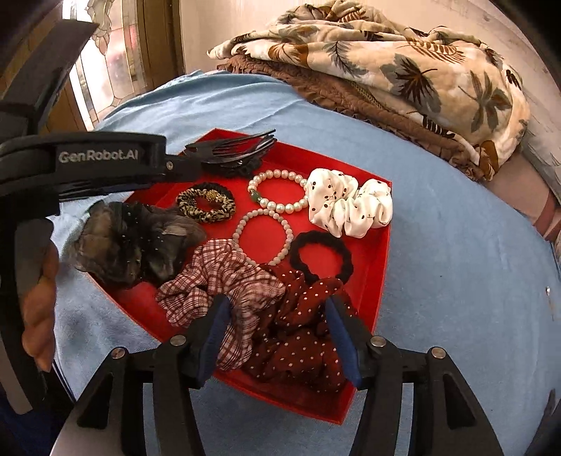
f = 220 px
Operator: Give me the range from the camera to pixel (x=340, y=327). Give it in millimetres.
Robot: approximately 90 mm
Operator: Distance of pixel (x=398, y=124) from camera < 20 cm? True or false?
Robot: false
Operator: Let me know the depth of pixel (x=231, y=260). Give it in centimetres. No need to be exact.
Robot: approximately 13 cm
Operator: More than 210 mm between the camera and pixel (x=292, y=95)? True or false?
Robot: true
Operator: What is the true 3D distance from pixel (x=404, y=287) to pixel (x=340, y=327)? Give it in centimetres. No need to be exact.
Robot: approximately 13 cm
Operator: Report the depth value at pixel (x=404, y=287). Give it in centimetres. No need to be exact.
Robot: approximately 18 cm
